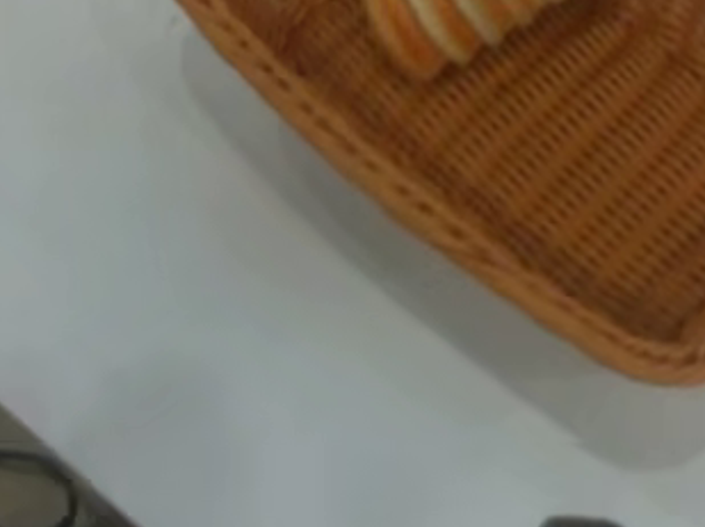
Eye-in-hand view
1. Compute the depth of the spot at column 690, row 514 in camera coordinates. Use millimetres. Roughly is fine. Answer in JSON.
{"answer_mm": 527}
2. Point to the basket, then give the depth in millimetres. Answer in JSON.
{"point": [651, 359], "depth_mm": 457}
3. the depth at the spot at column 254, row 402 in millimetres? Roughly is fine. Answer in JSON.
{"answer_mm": 554}
